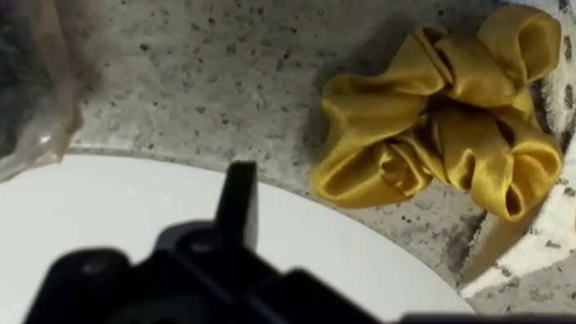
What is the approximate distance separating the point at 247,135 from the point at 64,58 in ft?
0.240

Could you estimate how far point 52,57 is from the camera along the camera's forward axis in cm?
19.9

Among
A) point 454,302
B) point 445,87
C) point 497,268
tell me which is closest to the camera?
point 445,87

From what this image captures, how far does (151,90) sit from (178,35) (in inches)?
0.91

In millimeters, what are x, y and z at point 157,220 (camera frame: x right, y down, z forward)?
(-53, 24, 251)

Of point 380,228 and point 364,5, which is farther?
point 380,228

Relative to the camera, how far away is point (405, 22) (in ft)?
0.767

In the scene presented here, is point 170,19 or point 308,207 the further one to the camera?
point 308,207

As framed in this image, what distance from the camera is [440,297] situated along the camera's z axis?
0.280 meters

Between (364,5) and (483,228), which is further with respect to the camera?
(483,228)

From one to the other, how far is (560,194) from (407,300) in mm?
87

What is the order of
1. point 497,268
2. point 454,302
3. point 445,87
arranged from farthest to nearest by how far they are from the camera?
1. point 454,302
2. point 497,268
3. point 445,87

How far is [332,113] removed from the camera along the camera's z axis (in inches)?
8.60

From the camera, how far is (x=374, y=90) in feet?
0.710

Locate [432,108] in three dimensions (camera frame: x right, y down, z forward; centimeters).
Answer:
(5.6, -2.1, 23.2)

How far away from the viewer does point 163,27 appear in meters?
0.221

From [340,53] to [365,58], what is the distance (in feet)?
0.034

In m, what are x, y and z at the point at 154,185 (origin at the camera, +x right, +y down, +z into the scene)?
(-0.053, 0.009, 0.243)

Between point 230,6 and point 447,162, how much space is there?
100 millimetres

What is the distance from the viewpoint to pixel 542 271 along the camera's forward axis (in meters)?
0.275

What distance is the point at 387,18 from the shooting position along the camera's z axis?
232 mm

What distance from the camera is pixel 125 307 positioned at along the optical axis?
108 millimetres

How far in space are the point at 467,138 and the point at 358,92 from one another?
0.043 metres
